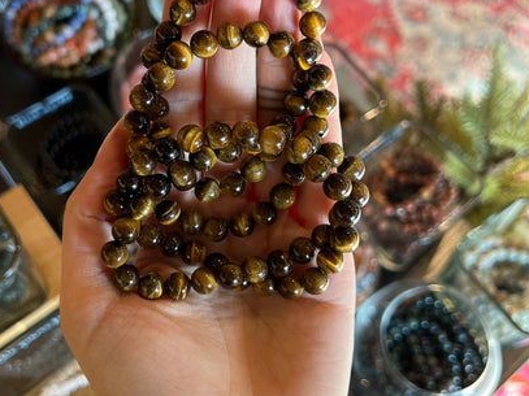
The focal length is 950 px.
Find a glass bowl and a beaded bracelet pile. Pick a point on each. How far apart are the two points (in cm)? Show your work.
Glass bowl: at (413, 191), depth ≈ 47.9 cm
Beaded bracelet pile: at (232, 147), depth ≈ 38.0 cm
Gap in the image plane ≈ 9.5 cm
Depth gap = 47.9 - 38.0 = 9.9 cm
Total distance = √(gap in the image plane² + depth gap²) = √(9.5² + 9.9²) = 13.7 cm
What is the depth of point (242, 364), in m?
0.36
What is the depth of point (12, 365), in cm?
40.2
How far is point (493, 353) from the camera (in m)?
0.42
